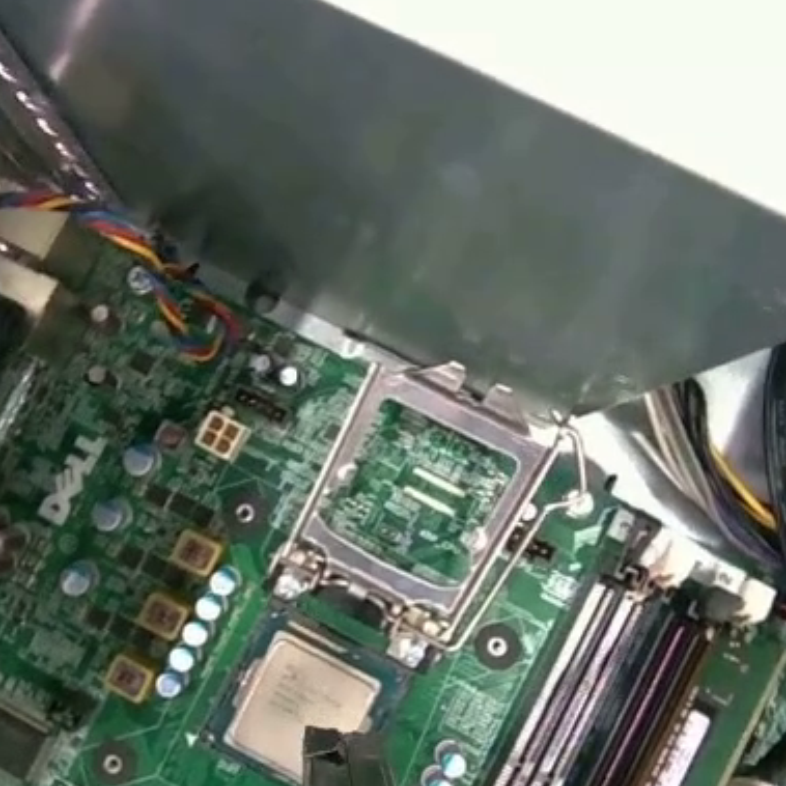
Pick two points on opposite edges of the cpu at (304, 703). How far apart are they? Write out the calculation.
Physical size ≈ 3.6 cm
Endpoints: (269, 767), (337, 646)
Apparent size = √((337 - 269)² + (767 - 646)²) = 139 px
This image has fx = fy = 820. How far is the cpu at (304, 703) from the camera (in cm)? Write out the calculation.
Depth = focal length · physical size / apparent size = 820 · 3.6 / 139 = 21.2 cm
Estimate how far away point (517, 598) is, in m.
0.217
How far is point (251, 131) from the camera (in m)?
0.129
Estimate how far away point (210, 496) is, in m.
0.223
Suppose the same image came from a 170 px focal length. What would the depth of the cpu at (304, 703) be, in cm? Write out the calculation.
Depth = focal length · physical size / apparent size = 170 · 3.6 / 139 = 4.4 cm
